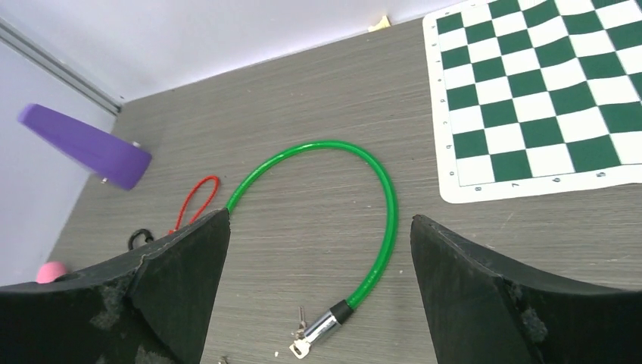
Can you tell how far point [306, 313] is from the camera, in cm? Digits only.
38.6
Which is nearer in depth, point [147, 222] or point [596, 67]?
point [596, 67]
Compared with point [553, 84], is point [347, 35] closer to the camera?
No
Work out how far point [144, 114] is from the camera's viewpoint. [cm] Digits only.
77.7
